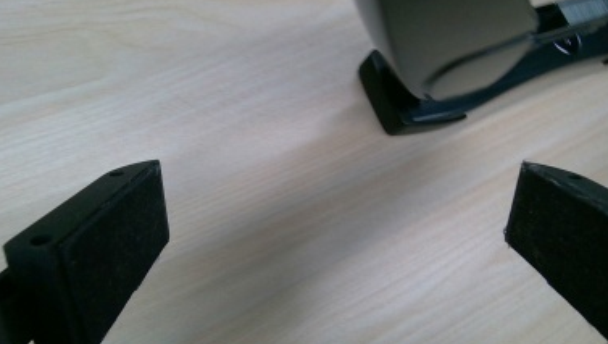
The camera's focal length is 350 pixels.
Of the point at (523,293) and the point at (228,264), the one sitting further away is the point at (523,293).
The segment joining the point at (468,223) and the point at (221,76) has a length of 14.9 cm.
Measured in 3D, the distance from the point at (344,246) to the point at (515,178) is 11.1 cm.
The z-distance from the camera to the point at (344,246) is 16.7 cm.
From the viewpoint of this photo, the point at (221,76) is 17.6 cm away.
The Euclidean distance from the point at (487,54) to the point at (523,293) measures 13.6 cm.
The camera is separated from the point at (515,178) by 19.7 cm.
